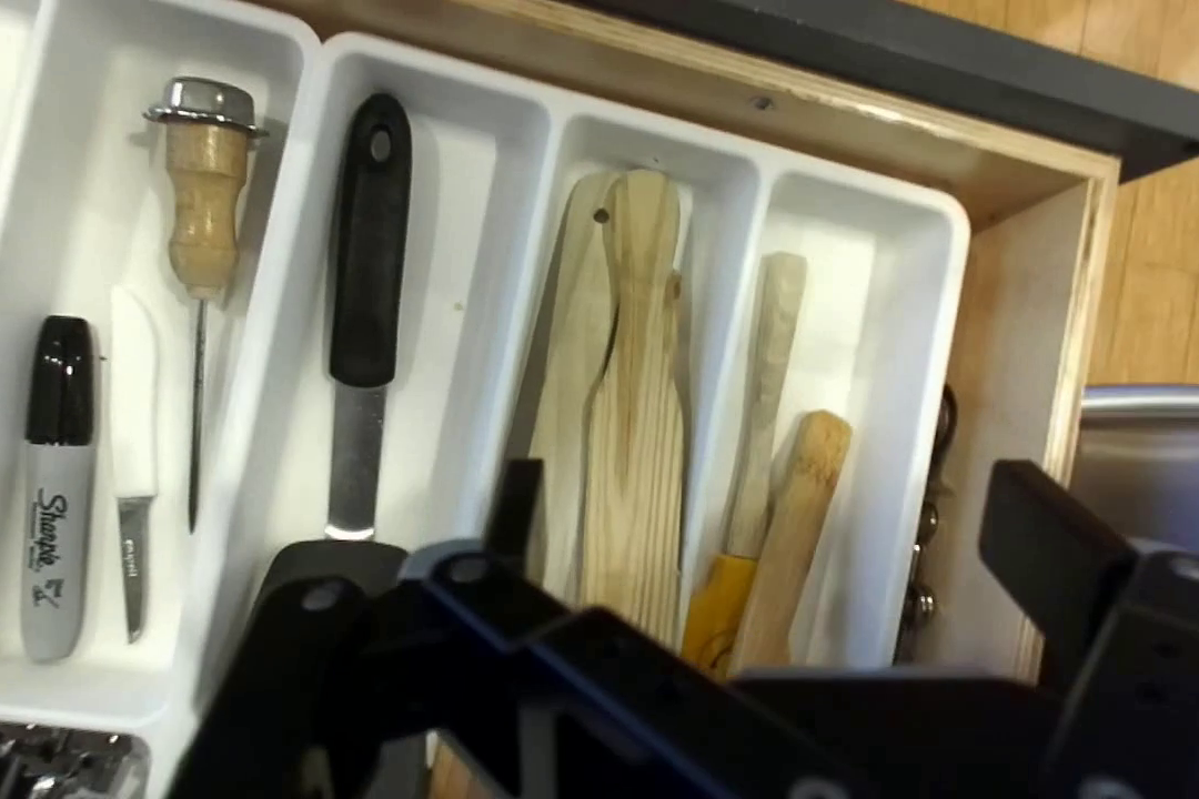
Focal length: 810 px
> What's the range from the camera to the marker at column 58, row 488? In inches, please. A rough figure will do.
Around 13 inches.
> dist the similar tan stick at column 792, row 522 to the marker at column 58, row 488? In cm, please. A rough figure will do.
Close to 31 centimeters.
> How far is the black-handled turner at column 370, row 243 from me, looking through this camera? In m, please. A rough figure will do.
Approximately 0.35 meters.
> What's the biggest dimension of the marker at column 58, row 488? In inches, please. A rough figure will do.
5 inches, roughly.
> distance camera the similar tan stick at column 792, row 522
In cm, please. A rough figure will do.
About 38 centimeters from the camera.
